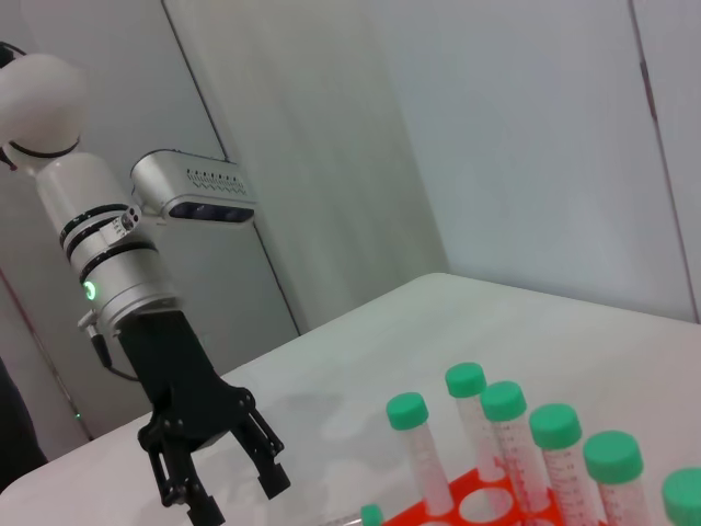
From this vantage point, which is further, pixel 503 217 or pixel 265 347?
pixel 265 347

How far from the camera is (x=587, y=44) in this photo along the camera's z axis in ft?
1.821

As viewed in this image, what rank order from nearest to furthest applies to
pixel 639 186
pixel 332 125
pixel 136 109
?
pixel 639 186
pixel 332 125
pixel 136 109

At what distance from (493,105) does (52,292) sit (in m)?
1.448

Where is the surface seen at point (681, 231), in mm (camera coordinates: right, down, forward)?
(267, -28, 553)

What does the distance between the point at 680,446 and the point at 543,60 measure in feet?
1.140

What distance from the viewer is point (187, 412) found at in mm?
432

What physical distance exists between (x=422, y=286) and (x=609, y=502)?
59.4cm

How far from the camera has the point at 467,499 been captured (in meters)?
0.415

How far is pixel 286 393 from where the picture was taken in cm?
70.7

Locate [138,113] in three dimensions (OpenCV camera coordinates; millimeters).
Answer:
(-566, -392, 1722)

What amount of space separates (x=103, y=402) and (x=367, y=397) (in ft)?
4.621

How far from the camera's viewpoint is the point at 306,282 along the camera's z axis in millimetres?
1722

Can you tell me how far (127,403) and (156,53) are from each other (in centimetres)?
94.4

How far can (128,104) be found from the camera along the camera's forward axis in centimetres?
171.2

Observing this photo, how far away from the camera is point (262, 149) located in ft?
5.241

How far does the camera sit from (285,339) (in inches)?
75.16

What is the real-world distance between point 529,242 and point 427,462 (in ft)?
1.281

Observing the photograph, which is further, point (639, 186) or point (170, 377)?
point (639, 186)

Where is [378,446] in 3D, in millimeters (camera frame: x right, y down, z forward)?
(17, 151, 553)

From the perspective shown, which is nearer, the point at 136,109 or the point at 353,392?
the point at 353,392

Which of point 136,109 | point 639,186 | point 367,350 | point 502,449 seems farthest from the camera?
point 136,109

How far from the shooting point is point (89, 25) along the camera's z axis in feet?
5.480
